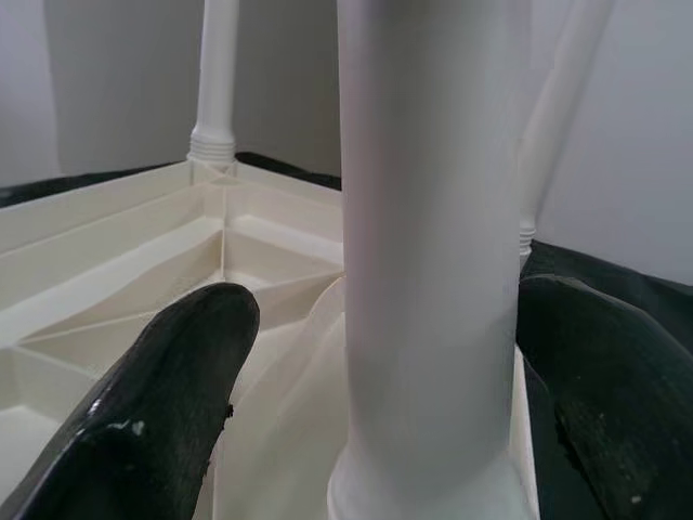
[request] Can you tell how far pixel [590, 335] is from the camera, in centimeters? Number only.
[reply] 7.2
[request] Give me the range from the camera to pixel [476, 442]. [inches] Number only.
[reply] 3.4
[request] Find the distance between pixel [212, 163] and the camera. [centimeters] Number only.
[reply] 44.8
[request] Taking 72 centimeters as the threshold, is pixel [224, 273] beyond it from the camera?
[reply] no
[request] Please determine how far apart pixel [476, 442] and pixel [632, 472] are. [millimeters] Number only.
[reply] 29
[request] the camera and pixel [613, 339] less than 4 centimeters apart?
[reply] no
